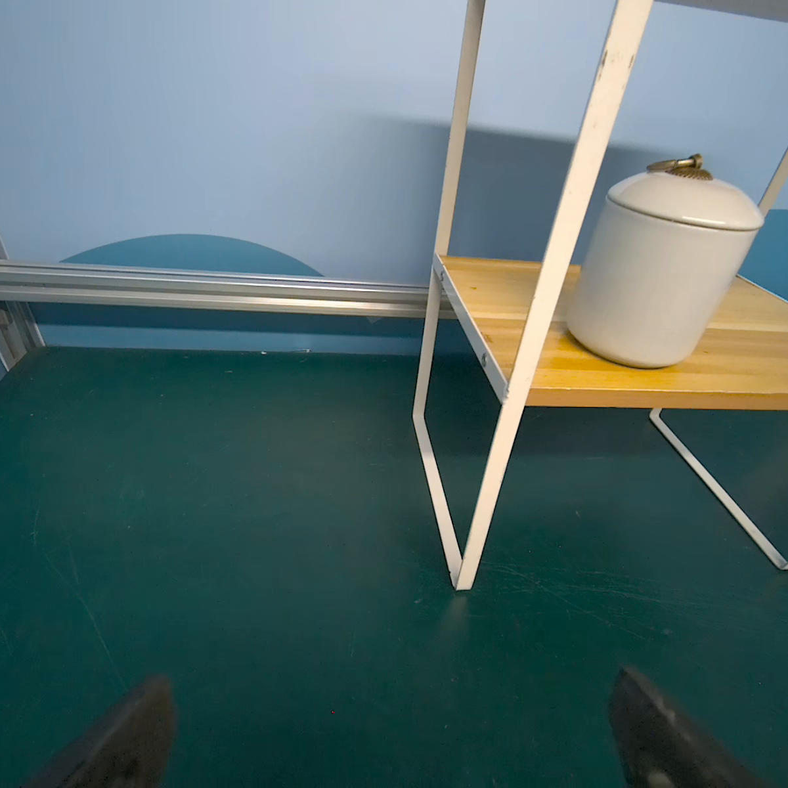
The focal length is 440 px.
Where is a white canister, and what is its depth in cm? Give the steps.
Position in the image: (676, 231)
Endpoints: (595, 227), (724, 294)
Size in the image = √((724 - 595)² + (294 - 227)²) = 145 px
Real size ≈ 7.1 cm
Depth = focal length · real size / size in the image = 440 · 7.1 / 145 = 21.5 cm
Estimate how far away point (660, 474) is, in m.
0.43
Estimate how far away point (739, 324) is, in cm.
31.0
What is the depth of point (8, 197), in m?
0.44
